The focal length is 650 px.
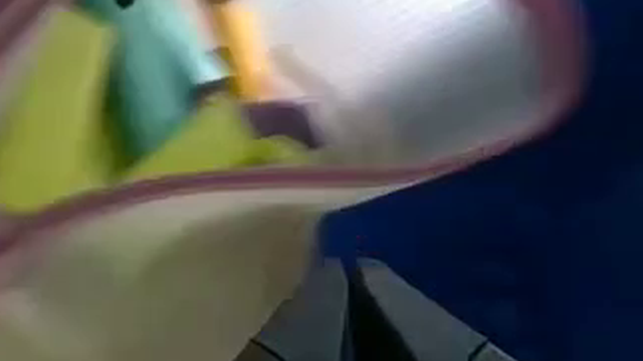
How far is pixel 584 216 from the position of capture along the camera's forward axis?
0.416 m

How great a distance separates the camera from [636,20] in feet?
0.963

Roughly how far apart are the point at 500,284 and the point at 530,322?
3.2 centimetres

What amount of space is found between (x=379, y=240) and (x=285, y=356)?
1.038 feet

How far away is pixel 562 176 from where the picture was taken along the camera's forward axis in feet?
1.360

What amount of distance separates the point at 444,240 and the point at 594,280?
97 mm

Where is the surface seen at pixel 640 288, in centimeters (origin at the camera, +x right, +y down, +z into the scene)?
(18.5, 6.3, 38.2)

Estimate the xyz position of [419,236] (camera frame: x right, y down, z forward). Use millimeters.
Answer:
(60, 35, 405)

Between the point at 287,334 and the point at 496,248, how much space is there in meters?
0.392

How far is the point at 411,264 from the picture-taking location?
391 millimetres

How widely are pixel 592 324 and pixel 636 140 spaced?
0.121 m

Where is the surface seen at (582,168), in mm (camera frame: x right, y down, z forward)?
(160, -7, 402)

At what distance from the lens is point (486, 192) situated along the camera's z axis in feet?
1.395

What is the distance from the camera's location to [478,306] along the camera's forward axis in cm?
41.1

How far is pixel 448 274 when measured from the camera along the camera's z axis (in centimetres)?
40.8

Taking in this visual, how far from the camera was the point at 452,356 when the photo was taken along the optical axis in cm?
7.1

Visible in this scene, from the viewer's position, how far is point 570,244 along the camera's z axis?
1.409 feet
